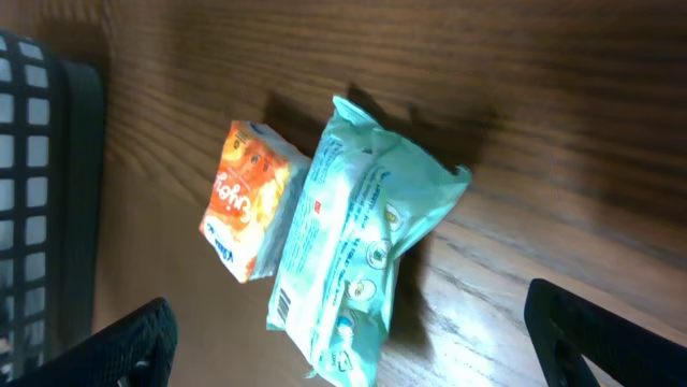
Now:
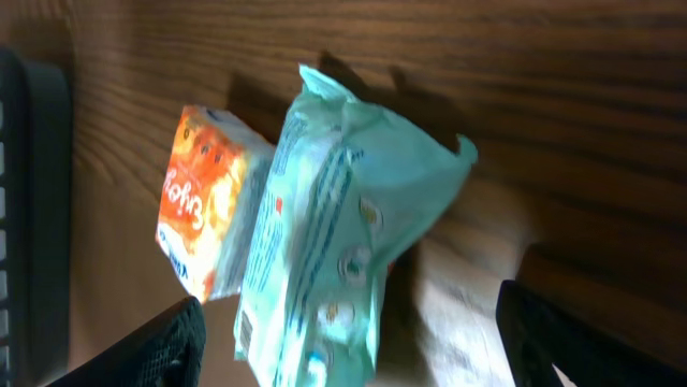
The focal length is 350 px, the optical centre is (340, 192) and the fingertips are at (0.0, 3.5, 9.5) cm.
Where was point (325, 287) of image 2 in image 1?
[357, 269]
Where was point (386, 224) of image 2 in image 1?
[403, 224]
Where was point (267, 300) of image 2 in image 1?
[305, 279]
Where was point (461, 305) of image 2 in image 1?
[453, 286]
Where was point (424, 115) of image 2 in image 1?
[432, 143]
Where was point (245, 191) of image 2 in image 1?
[285, 193]
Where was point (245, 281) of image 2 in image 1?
[282, 265]
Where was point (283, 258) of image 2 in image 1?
[320, 247]
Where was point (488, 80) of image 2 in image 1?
[480, 120]
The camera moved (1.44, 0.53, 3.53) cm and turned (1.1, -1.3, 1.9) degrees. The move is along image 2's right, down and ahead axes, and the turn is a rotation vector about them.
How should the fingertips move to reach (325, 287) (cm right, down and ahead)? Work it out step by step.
In image 1: (357, 269)
Lens distortion: small
Corrected for the turn = (357, 269) rotated by (-1.1, 1.3, -1.9) degrees = (368, 275)
Shift in x = 368 − 325 = 43 px
Pixels from centre = 368 − 340 = 28 px
Depth = (focal length × move right − pixels from centre × move ahead) / shift = (350 × 1.44 − 28 × 3.53) / 43 = (504 − 98.84) / 43 = 405.16 / 43 = 9.4 cm
Right of the camera = (x − centre x) × depth / focal length = (325 − 340) × 9.4 / 350 = -0.4 cm
Down from the camera = (y − centre y) × depth / focal length = (287 − 192) × 9.4 / 350 = 2.6 cm
Offset = (right, down, depth) − fingertips = (-0.4, 2.6, 9.4) − (0.0, 3.5, 9.5) = (-0.4, -0.9, -0.1) cm
Between the fingers? yes
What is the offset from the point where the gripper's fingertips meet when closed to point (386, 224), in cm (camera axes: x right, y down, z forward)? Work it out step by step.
In image 1: (403, 224)
Lens distortion: small
Corrected for the turn = (403, 224) rotated by (-1.1, 1.3, -1.9) degrees = (413, 229)
Shift in x = 413 − 386 = 27 px
Pixels from centre = 413 − 340 = 73 px
Depth = (focal length × move right − pixels from centre × move ahead) / shift = (350 × 1.44 − 73 × 3.53) / 27 = (504 − 257.69) / 27 = 246.31 / 27 = 9.1 cm
Right of the camera = (x − centre x) × depth / focal length = (386 − 340) × 9.1 / 350 = 1.2 cm
Down from the camera = (y − centre y) × depth / focal length = (224 − 192) × 9.1 / 350 = 0.8 cm
Offset = (right, down, depth) − fingertips = (1.2, 0.8, 9.1) − (0.0, 3.5, 9.5) = (1.2, -2.7, -0.4) cm
Between the fingers? no
